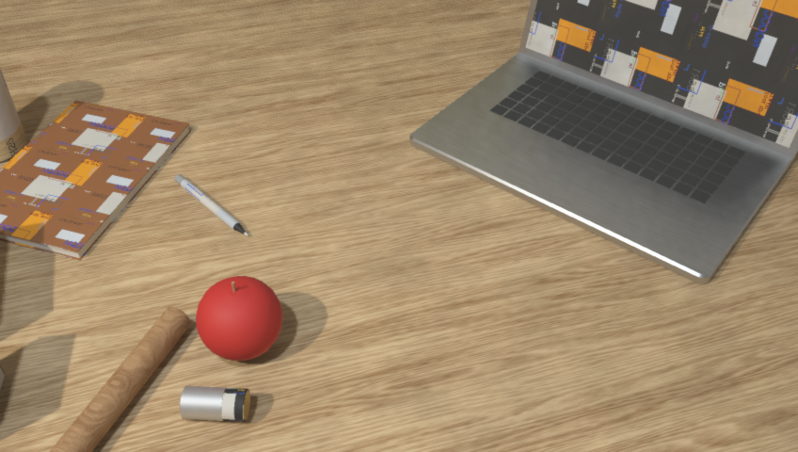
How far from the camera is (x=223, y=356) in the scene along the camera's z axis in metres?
0.667

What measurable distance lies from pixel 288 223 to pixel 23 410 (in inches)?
11.61

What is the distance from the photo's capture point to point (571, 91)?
0.980m

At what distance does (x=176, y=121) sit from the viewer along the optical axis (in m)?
0.928

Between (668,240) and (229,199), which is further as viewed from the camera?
(229,199)

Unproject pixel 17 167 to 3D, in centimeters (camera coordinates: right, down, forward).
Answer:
(-40.7, -6.3, 86.6)

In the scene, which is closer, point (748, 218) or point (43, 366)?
point (43, 366)

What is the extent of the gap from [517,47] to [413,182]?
0.315m

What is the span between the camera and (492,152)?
890mm

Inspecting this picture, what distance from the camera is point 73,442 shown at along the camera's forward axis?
1.984 feet

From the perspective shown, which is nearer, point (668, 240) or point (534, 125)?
point (668, 240)

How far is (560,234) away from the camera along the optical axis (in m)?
0.811

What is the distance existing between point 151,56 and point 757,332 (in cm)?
78.8

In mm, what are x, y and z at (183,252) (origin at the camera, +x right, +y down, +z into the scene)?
(-210, 26, 788)

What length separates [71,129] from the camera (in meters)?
0.916

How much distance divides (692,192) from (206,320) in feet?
1.668

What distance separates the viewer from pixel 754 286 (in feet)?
2.495
